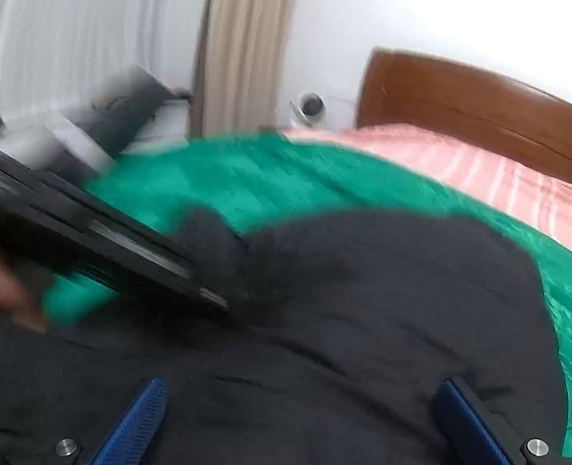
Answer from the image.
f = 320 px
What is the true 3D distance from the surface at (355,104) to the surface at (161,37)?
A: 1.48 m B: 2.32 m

A

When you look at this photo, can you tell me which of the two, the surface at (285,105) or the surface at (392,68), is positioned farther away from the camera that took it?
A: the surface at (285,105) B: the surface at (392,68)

A

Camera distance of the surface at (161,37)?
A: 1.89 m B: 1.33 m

A

